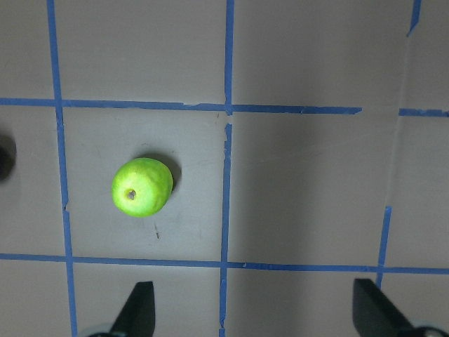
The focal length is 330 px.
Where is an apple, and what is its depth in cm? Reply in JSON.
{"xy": [142, 182], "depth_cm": 40.5}
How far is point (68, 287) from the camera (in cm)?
51.7
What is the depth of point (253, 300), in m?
0.523
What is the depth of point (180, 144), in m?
0.463
